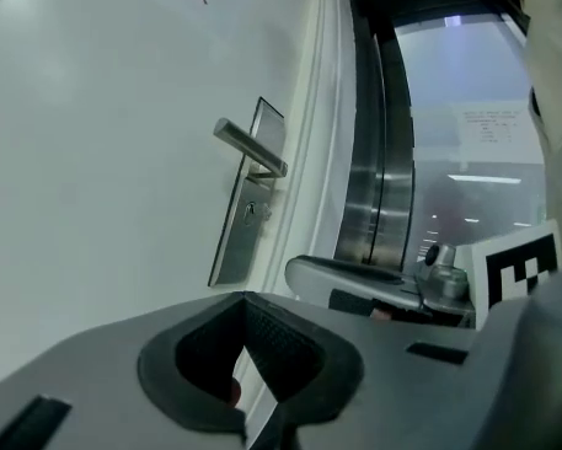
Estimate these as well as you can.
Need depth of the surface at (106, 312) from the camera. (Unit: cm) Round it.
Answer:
Roughly 14 cm.
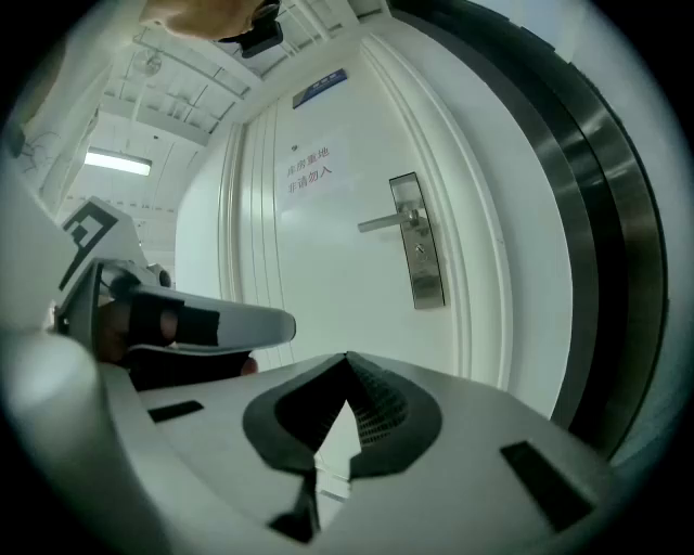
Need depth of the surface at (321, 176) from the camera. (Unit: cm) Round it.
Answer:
Roughly 48 cm.
